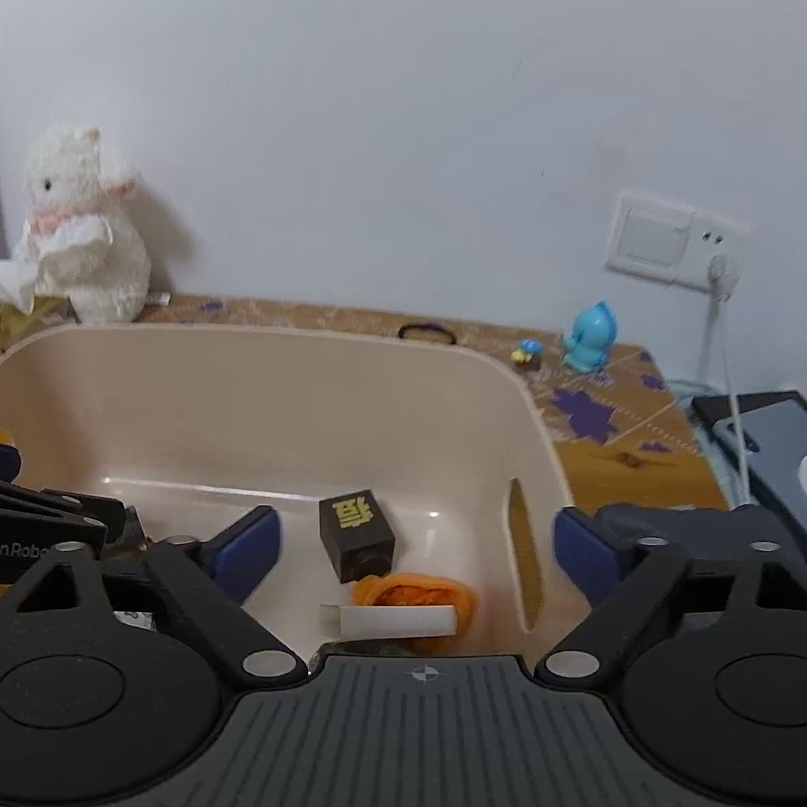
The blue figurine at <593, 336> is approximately 4.3 centimeters in width.
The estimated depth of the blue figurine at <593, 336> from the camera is 48.3 centimeters.
